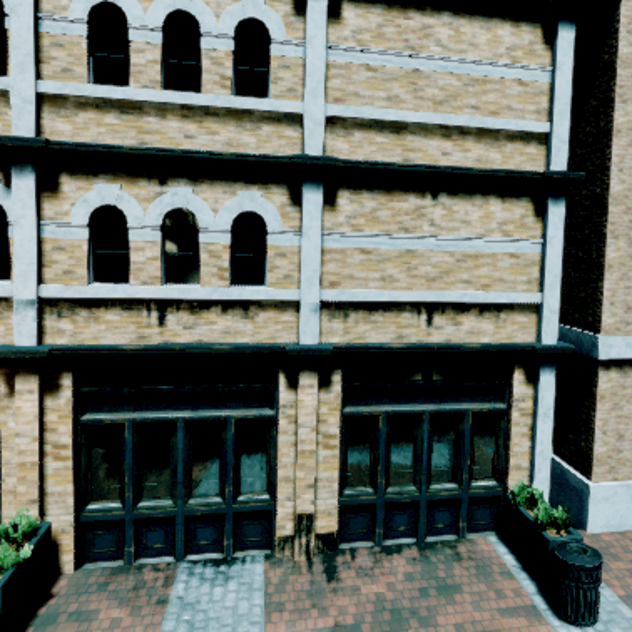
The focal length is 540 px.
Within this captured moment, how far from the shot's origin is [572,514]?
9699 mm

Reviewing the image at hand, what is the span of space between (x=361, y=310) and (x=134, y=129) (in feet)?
13.9

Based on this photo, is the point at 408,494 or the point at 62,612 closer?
the point at 62,612

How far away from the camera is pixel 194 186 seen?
800cm

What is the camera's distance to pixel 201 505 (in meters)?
8.85

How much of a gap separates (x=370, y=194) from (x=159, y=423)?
4.77 meters

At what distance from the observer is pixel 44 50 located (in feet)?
25.0

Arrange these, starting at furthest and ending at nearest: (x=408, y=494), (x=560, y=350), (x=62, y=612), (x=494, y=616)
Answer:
(x=408, y=494), (x=560, y=350), (x=62, y=612), (x=494, y=616)

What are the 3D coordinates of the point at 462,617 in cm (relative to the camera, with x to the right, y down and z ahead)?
(201, 405, 730)

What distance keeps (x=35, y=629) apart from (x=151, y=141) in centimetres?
657

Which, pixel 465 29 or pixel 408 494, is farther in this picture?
pixel 408 494

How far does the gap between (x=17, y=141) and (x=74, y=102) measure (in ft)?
3.02

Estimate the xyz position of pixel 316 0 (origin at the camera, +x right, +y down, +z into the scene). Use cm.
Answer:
(3, -463, 761)

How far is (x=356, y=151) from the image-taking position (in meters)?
8.10

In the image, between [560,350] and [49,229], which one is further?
[560,350]

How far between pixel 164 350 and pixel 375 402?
338 cm

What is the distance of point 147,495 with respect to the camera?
8.88 m

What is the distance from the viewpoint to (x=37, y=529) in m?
8.26

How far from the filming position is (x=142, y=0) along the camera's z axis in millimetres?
7604

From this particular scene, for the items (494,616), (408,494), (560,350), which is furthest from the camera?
(408,494)

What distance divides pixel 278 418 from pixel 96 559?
3419 mm

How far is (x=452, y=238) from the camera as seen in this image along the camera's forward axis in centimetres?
836

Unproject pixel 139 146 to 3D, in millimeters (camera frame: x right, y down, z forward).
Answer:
(-2418, -2396, 7678)
